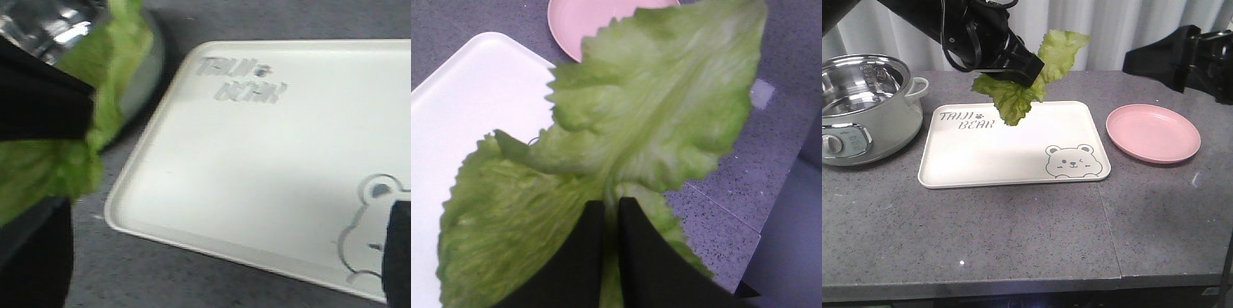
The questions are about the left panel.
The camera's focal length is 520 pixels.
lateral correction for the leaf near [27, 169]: left
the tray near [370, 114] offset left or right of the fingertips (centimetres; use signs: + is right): 13.6
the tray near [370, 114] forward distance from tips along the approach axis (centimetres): 36.0
